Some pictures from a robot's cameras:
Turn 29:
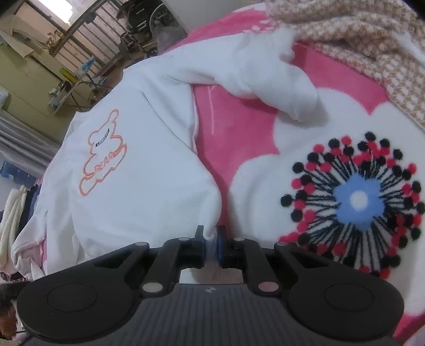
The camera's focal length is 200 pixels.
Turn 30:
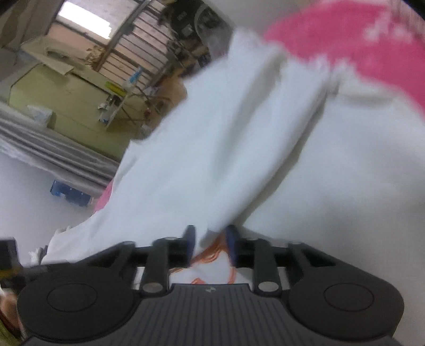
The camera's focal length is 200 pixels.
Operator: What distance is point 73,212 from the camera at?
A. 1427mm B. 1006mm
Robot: A.
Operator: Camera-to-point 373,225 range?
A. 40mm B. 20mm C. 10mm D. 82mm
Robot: D.
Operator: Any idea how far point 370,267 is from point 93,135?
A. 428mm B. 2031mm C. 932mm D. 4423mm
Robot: B.
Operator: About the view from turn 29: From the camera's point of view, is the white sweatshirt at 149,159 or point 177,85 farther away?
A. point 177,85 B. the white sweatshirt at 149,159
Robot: A.
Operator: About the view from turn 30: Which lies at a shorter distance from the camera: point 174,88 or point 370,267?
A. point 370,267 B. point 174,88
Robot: A.
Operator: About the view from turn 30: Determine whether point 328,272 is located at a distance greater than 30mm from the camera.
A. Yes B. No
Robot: A.
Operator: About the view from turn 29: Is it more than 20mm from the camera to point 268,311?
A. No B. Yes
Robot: B.
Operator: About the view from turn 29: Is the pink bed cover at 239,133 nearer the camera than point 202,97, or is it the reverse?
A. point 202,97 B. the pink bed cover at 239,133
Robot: B.
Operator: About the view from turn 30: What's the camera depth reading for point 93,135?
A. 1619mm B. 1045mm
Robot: A.
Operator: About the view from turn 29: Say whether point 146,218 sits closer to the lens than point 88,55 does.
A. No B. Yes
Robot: B.
